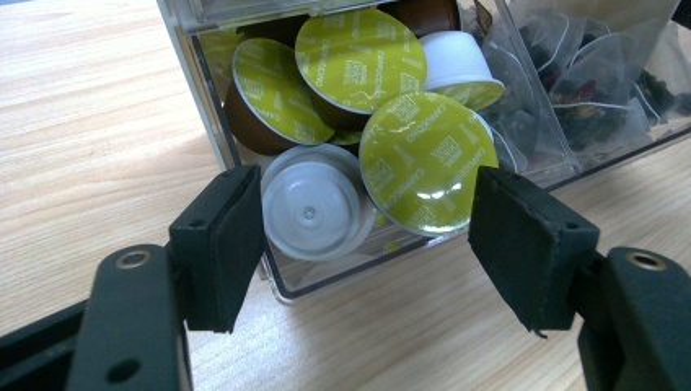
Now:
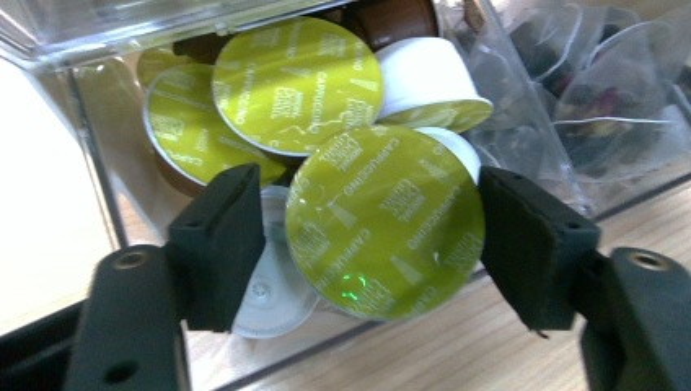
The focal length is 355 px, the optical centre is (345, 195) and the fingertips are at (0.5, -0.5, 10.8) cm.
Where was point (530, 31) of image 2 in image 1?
[527, 34]
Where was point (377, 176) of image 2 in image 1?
[430, 131]
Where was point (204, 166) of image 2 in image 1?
[281, 121]
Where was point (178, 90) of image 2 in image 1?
[254, 59]
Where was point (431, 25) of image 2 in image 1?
[453, 22]
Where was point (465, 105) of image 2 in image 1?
[485, 86]
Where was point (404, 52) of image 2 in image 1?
[437, 42]
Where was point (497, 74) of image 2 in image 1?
[502, 66]
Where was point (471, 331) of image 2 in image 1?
[473, 280]
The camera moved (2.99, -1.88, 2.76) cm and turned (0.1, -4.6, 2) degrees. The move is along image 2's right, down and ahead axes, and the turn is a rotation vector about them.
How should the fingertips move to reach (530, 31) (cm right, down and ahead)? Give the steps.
Same point in image 1: (527, 34)
Lens distortion: small
Corrected for the turn = (527, 34) rotated by (-0.1, 4.6, -2) degrees = (558, 20)
Parallax in x = 558 - 530 = 28 px
Pixels from centre = 558 - 345 = 213 px
Depth = (focal length · move right - pixels from centre · move ahead) / parallax = (355 · 2.99 - 213 · 2.76) / 28 = (1061.45 - 587.88) / 28 = 473.57 / 28 = 16.9 cm
Right of the camera = (x - centre x) · depth / focal length = (530 - 345) · 16.9 / 355 = 8.8 cm
Down from the camera = (y - centre y) · depth / focal length = (31 - 195) · 16.9 / 355 = -7.8 cm
Offset = (right, down, depth) - fingertips = (8.8, -7.8, 16.9) - (0.5, -0.5, 10.8) = (8.3, -7.3, 6.1) cm
Between the fingers? no
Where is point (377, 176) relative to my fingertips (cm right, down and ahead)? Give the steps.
Same point in image 1: (430, 131)
Lens distortion: small
Corrected for the turn = (430, 131) rotated by (-0.1, 4.6, -2) degrees = (458, 127)
Parallax in x = 458 - 377 = 81 px
Pixels from centre = 458 - 345 = 113 px
Depth = (focal length · move right - pixels from centre · move ahead) / parallax = (355 · 2.99 - 113 · 2.76) / 81 = (1061.45 - 311.88) / 81 = 749.57 / 81 = 9.3 cm
Right of the camera = (x - centre x) · depth / focal length = (377 - 345) · 9.3 / 355 = 0.8 cm
Down from the camera = (y - centre y) · depth / focal length = (176 - 195) · 9.3 / 355 = -0.5 cm
Offset = (right, down, depth) - fingertips = (0.8, -0.5, 9.3) - (0.5, -0.5, 10.8) = (0.3, 0.0, -1.5) cm
Between the fingers? yes
